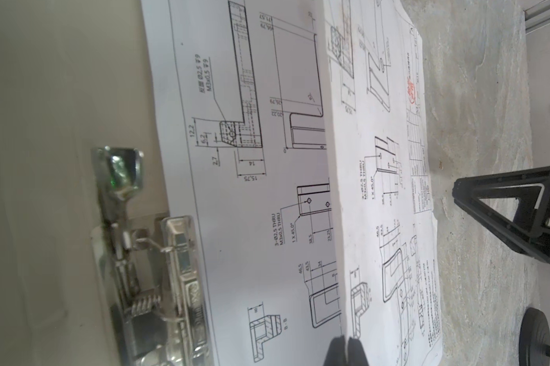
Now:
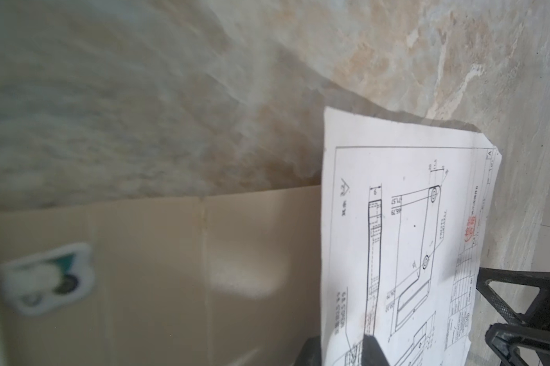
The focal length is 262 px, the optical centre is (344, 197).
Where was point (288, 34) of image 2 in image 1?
out of view
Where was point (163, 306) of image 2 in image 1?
out of view
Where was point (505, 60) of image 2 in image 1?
out of view
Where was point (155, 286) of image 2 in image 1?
out of view
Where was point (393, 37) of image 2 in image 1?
out of view
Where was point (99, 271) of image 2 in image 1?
out of view
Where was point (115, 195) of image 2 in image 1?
out of view
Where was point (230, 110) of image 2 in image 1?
out of view
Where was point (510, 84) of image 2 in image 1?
out of view
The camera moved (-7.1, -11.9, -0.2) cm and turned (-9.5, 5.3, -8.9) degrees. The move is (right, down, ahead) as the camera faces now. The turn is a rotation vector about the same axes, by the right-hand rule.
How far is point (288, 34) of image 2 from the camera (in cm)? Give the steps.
Same point in image 1: out of view, so can't triangulate
Estimated depth ≈ 7.6 cm
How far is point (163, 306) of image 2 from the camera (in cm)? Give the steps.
Same point in image 1: out of view, so can't triangulate
Estimated depth ≈ 6.5 cm
